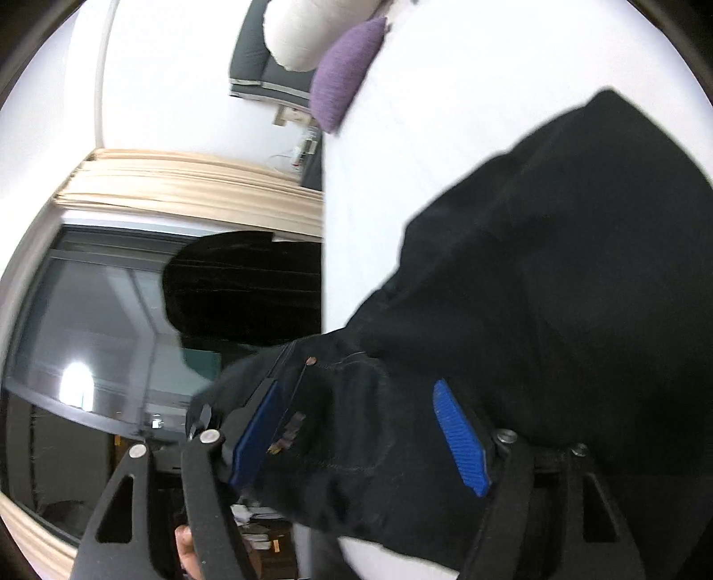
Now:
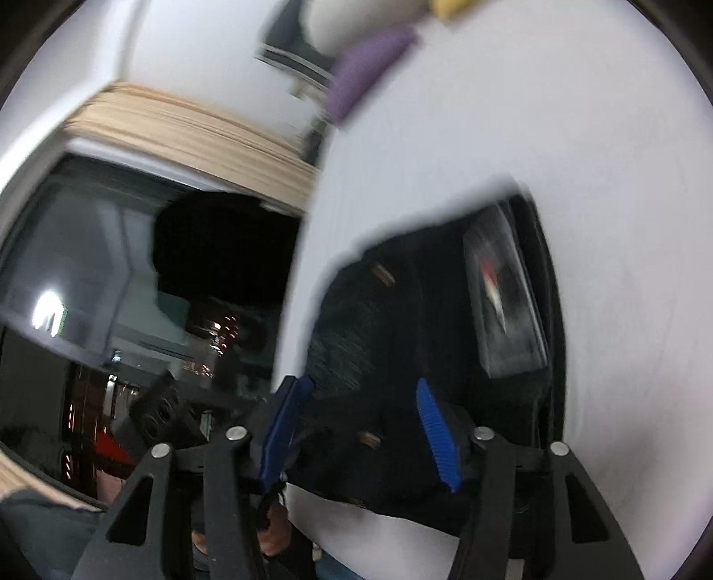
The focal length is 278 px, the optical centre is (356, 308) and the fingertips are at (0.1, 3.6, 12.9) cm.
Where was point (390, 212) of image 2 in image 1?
[410, 204]
